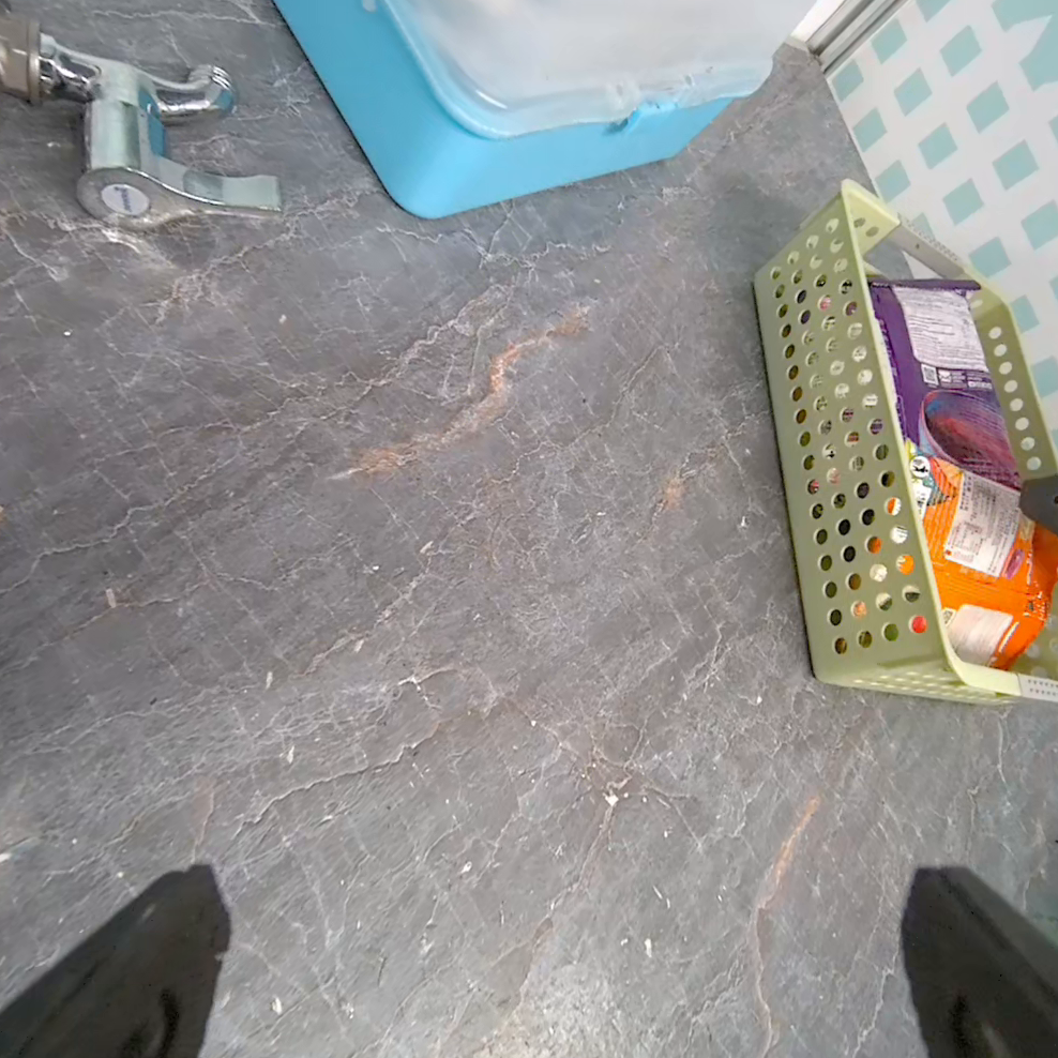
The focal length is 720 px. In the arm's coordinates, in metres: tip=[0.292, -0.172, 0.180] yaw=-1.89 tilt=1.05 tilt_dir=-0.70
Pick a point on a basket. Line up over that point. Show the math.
Basket: at (858, 541)
Spot straight below the gripper: (253, 904)
Gap right in the picture ≈ 0.275 m
Gap up in the picture ≈ 0.162 m
Picture right, in the arm's axes = (cos(yaw), sin(yaw)) = (cos(-1.89), sin(-1.89)) = (-0.314, -0.949)
Picture up, in the arm's axes = (-sin(yaw), cos(yaw)) = (0.949, -0.314)
Move = gap right × picture right + gap up × picture up = 0.275 × (-0.314, -0.949) + 0.162 × (0.949, -0.314) = (0.067, -0.312) m
Goal = tip + move = (0.292, -0.172) + (0.067, -0.312) = (0.359, -0.484) m
Length of the move = √(0.067² + (-0.312)²) = 0.319 m
Lined up before the move (within 0.02 m)? 0.319 ≥ 0.02, so no
